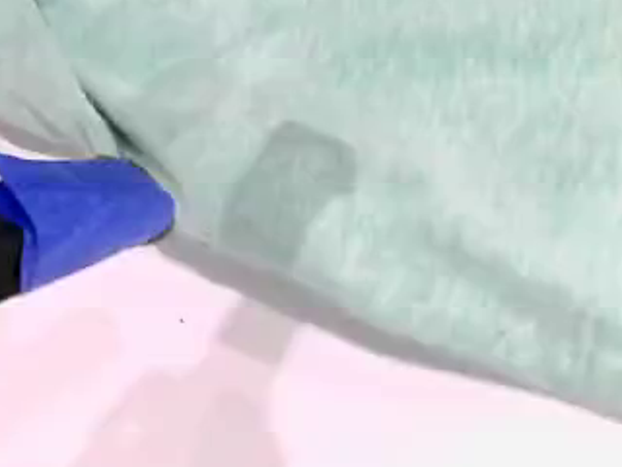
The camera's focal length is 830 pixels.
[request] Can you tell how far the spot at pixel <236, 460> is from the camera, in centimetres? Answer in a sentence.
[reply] Along the camera's viewing axis, the spot at pixel <236, 460> is 14.9 cm out.
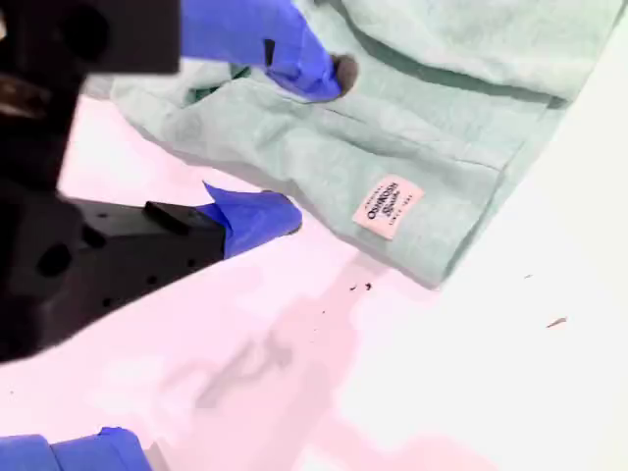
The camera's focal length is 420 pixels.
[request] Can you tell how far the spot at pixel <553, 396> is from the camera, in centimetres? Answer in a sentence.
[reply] Along the camera's viewing axis, the spot at pixel <553, 396> is 14.3 cm out.
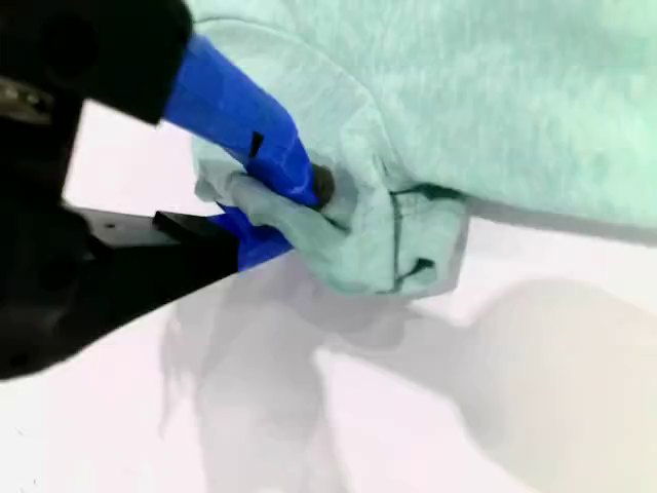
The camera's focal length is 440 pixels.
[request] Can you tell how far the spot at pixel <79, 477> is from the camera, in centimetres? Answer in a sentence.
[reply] Along the camera's viewing axis, the spot at pixel <79, 477> is 19.2 cm out.
